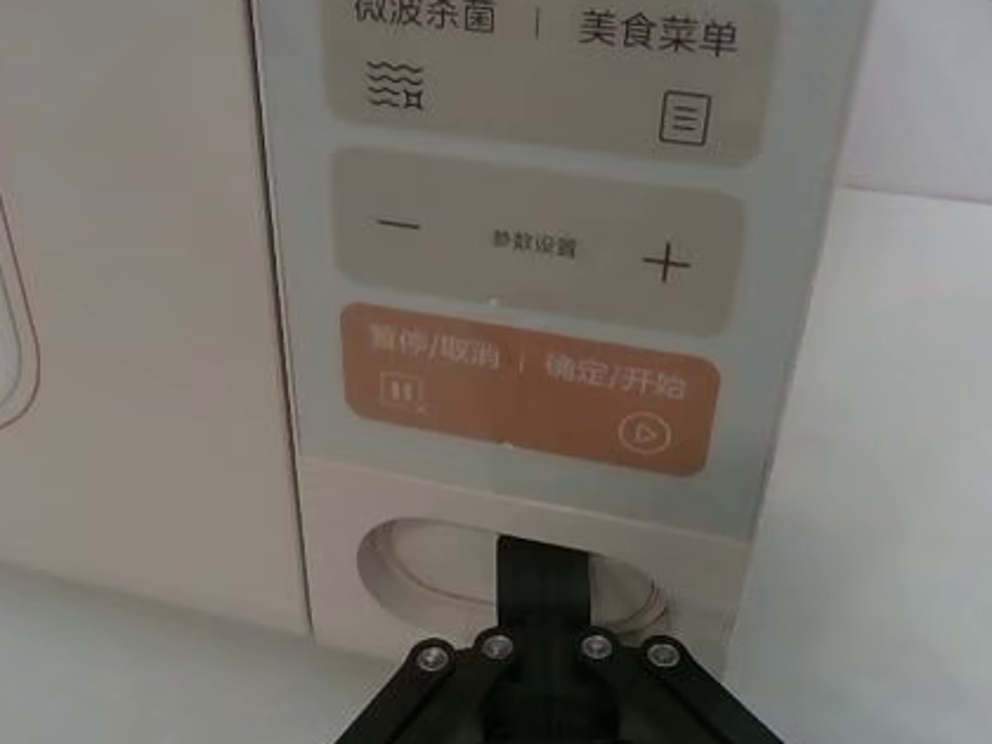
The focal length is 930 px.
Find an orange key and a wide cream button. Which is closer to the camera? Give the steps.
Orange key: pixel (527, 393), depth: about 14.5 cm
Wide cream button: pixel (440, 568), depth: about 18.0 cm
Comparison: 14.5 < 18.0
Closer: orange key
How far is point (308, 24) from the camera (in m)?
0.125
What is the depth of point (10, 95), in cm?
14.4
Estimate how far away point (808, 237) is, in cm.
12.1
